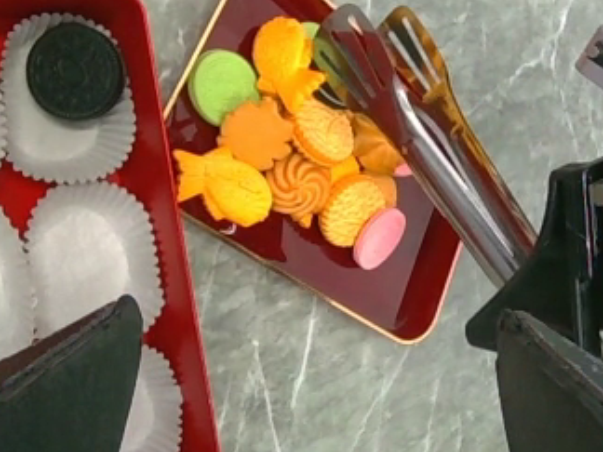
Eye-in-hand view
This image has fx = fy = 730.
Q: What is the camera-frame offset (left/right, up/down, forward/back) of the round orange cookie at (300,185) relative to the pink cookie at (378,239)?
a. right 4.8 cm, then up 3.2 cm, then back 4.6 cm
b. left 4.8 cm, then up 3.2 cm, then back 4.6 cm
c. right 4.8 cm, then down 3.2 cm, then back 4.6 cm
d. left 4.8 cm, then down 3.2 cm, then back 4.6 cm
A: b
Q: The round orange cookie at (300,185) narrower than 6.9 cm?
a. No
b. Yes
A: b
